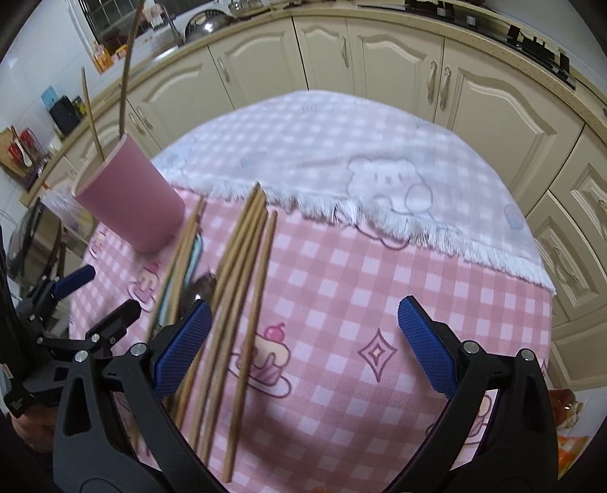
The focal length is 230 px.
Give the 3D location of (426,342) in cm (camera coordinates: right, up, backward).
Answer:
(5.1, -4.6, -8.1)

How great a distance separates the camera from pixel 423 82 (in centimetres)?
52.8

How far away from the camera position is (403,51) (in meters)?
0.504

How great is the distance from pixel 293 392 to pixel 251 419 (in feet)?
0.130

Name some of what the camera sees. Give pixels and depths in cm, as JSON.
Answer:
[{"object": "pink checked cloth", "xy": [342, 288], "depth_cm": 16.2}, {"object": "white fringed cloth", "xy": [323, 152], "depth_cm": 23.3}]

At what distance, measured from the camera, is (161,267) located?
0.203 meters

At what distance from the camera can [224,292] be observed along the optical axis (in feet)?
0.578

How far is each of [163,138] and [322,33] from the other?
885 mm

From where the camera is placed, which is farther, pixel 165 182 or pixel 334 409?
pixel 165 182

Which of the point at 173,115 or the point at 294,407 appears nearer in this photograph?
the point at 294,407

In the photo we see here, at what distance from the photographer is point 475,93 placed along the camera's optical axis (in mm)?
399

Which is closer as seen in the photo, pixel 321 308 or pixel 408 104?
pixel 321 308

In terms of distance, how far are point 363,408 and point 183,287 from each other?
0.169 meters

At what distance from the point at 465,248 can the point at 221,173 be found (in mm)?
252

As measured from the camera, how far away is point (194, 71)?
30.75 inches

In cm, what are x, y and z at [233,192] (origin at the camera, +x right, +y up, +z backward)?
(-7.3, 4.2, -22.7)

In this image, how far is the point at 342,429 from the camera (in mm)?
111

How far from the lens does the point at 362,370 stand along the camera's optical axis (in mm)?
130
